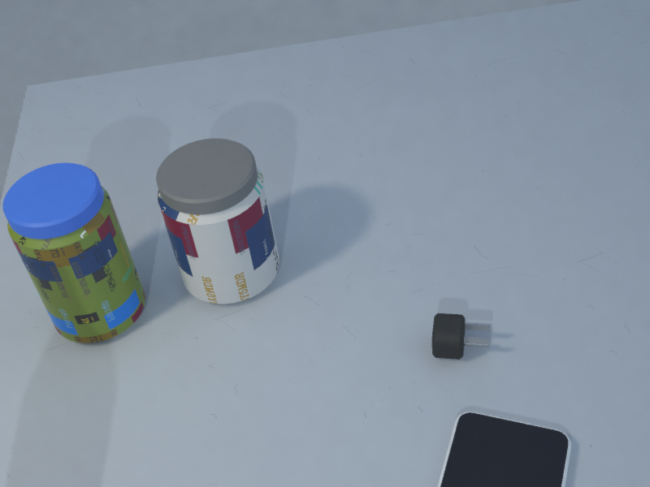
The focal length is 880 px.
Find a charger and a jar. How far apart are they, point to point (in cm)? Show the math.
Charger: at (454, 336), depth ≈ 62.6 cm
Jar: at (75, 252), depth ≈ 62.0 cm
Gap across the image ≈ 27.4 cm
Depth gap = 62.6 − 62.0 = 0.6 cm
Total distance = √(gap across the image² + depth gap²) = √(27.4² + 0.6²) = 27.4 cm
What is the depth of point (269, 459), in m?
0.600
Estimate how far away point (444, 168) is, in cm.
79.9
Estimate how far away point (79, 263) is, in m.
0.627
